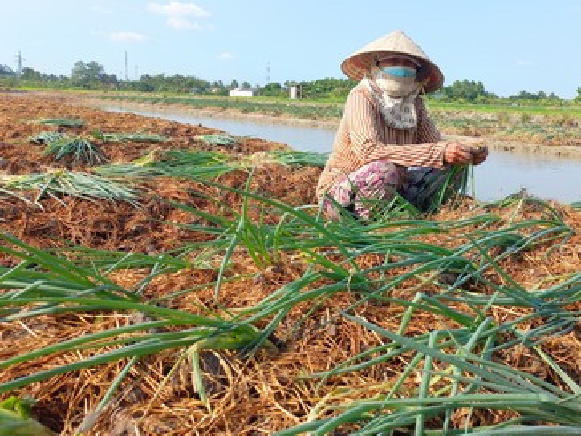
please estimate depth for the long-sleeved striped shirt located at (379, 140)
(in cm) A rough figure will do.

356

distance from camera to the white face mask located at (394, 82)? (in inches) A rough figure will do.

143

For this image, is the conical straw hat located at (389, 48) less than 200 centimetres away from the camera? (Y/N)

N

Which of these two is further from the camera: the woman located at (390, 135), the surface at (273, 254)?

woman located at (390, 135)

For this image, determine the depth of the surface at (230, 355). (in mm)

2137

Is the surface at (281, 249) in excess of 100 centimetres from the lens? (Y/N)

Y

